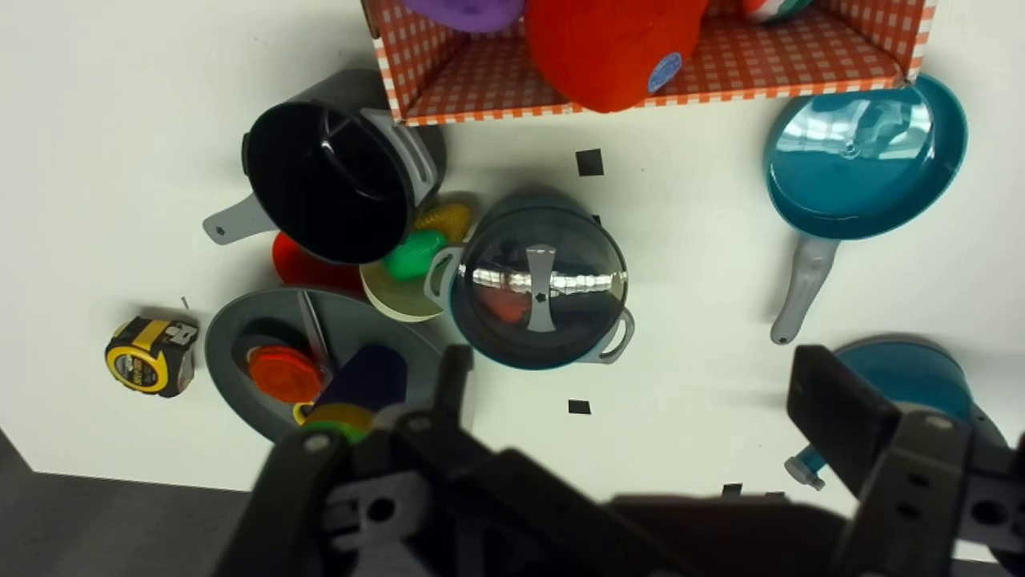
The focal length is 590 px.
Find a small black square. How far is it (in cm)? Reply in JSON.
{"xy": [578, 405], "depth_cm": 57.7}
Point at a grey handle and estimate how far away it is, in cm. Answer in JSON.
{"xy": [817, 249], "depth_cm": 41.8}
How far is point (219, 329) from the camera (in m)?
0.528
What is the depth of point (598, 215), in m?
0.455
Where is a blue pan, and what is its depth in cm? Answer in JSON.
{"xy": [866, 147], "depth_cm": 38.8}
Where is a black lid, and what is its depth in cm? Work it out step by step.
Position in the image: (539, 287)
Endpoints: (463, 258), (618, 318)
Apparent span = sqrt((618 - 463)^2 + (318 - 258)^2) = 166 px
True span ≈ 11.2 cm
Depth = focal length * true span / apparent span = 590 * 11.2 / 166 = 39.8 cm
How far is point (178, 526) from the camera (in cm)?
121.6
